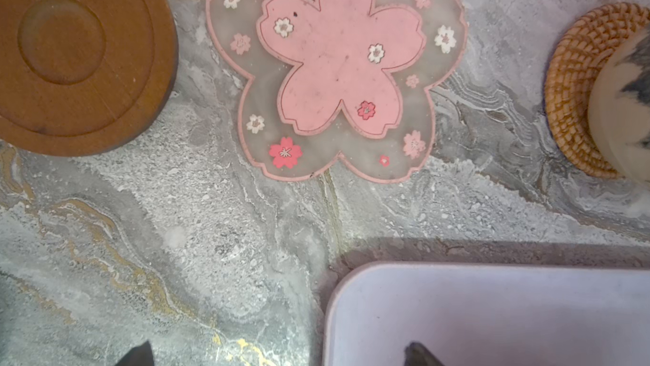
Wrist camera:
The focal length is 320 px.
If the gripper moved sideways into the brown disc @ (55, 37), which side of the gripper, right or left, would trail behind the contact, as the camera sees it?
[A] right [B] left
A

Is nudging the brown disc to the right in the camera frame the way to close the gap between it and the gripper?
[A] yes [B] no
A

